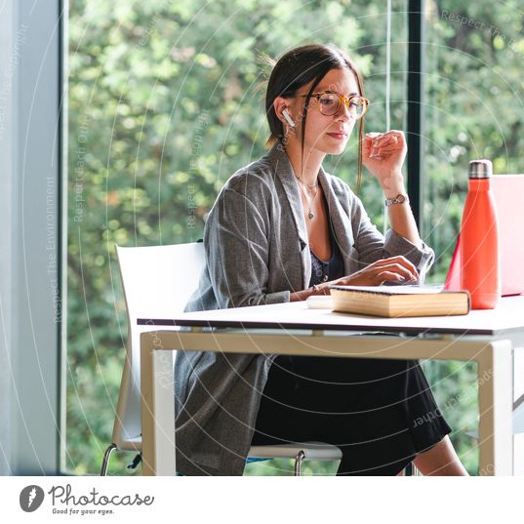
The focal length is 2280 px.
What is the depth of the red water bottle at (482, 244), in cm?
385.9
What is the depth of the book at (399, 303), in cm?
380.0
